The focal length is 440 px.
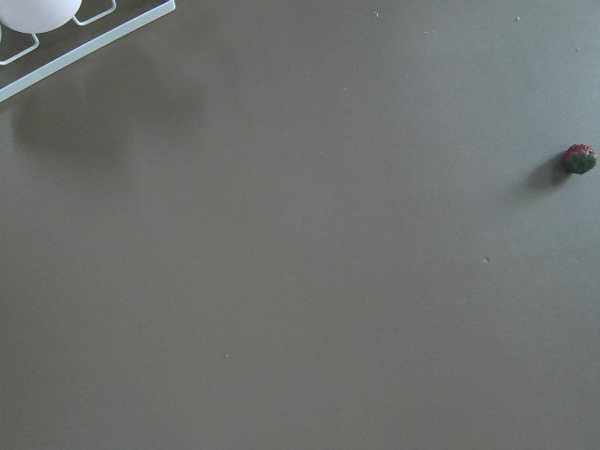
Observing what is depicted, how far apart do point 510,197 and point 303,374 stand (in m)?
0.290

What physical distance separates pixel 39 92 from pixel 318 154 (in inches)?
11.44

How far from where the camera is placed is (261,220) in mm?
438

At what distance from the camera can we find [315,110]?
0.471m

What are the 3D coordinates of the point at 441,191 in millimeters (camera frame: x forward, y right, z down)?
(466, 150, -38)

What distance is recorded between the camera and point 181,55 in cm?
46.7

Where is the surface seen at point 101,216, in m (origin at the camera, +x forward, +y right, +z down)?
(0.422, -0.192, -0.011)

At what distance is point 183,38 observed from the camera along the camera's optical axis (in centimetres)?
47.2

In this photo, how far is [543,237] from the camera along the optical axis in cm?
46.7

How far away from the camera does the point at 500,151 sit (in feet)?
1.589

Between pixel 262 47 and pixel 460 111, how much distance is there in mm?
233

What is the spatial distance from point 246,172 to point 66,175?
0.574 ft

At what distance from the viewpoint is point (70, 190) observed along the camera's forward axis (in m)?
0.424

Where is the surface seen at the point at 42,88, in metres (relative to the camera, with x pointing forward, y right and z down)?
(0.443, -0.263, -0.142)

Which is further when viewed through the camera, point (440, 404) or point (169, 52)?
point (169, 52)

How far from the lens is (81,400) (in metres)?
0.385

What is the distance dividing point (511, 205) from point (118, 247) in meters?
0.408

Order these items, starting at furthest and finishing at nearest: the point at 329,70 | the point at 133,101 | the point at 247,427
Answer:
the point at 329,70, the point at 133,101, the point at 247,427

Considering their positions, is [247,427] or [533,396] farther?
[533,396]

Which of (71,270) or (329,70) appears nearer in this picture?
(71,270)

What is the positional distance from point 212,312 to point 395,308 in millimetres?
179

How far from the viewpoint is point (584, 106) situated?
1.670ft

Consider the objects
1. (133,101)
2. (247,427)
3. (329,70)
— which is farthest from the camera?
(329,70)
